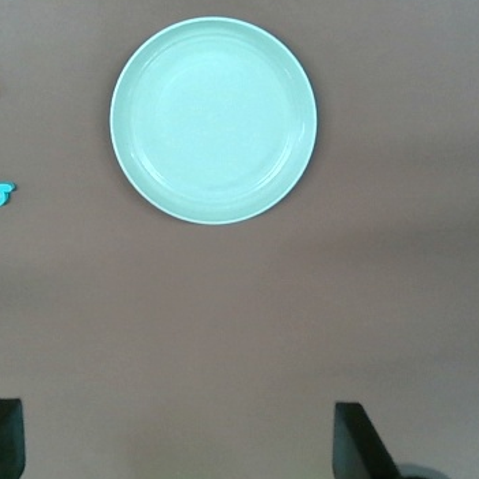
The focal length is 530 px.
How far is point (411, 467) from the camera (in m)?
0.666
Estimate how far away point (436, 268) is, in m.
0.583
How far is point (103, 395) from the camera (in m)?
0.633
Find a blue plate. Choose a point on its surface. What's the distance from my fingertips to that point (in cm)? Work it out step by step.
Where the fingertips would meet: pixel (184, 414), depth ≈ 16.4 cm
Blue plate: pixel (213, 104), depth ≈ 52.4 cm
Forward = object depth - fingertip depth = 52.4 - 16.4 = 36.0 cm
Right of the fingertips ≈ 0.5 cm
Down from the fingertips ≈ -17.6 cm
Distance = √(forward² + right² + down²) = √(36.0² + 0.5² + (-17.6)²) = 40.1 cm
